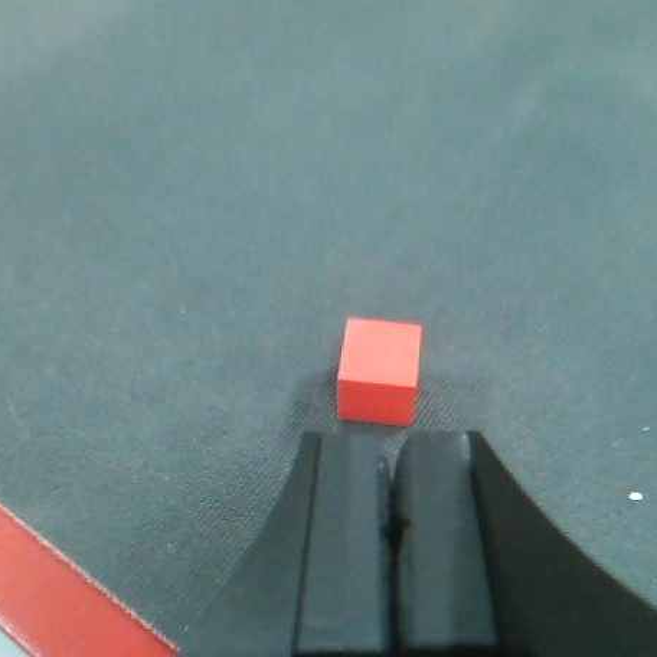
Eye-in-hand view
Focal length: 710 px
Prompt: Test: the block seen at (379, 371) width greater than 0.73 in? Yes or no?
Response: Yes

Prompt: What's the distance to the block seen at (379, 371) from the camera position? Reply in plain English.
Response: The distance between the lens and the block seen at (379, 371) is 303 mm.

